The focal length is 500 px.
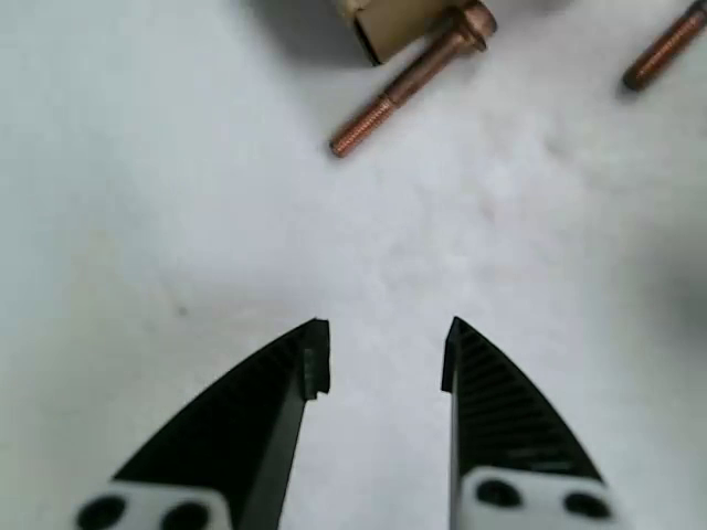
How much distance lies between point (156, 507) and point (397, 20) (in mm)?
167

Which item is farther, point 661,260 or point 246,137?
point 246,137

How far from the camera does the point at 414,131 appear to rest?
7.88 inches

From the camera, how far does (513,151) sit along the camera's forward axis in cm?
19.2

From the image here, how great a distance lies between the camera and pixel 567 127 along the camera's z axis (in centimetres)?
18.8

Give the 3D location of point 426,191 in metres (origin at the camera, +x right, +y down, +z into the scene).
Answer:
(0.030, -0.029, 0.200)

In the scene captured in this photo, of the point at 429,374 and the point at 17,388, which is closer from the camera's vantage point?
the point at 429,374

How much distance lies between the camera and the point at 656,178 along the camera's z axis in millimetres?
182

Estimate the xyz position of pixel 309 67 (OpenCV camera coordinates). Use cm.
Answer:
(-1.8, -8.2, 20.9)

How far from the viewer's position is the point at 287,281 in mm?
214

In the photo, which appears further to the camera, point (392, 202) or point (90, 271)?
point (90, 271)

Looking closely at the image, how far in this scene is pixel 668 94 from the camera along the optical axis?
0.592 feet

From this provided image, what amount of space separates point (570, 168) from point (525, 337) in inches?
2.62

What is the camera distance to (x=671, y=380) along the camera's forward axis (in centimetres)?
18.5

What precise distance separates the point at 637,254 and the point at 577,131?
0.051 meters

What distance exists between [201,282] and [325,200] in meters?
0.067

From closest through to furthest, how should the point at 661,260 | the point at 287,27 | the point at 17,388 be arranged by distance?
the point at 661,260, the point at 287,27, the point at 17,388

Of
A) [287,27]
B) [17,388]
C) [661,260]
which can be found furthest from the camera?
[17,388]

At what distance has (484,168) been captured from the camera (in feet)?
0.640

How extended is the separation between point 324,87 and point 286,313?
0.316 ft

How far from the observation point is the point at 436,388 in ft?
0.667

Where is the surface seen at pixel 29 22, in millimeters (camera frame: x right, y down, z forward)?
(-156, -116, 238)

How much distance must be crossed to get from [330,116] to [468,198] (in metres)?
0.066
